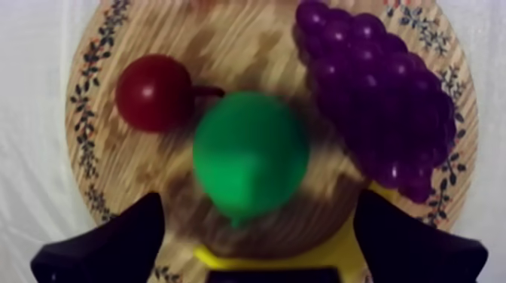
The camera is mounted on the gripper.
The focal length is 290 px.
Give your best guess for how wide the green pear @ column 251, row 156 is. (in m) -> 0.062 metres.
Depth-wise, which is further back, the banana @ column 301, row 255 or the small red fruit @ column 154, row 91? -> The banana.
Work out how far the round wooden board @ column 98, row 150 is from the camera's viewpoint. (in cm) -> 22.3 centimetres.
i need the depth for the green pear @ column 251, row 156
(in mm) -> 137 millimetres.
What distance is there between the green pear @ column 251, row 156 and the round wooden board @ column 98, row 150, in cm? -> 15.6 centimetres.
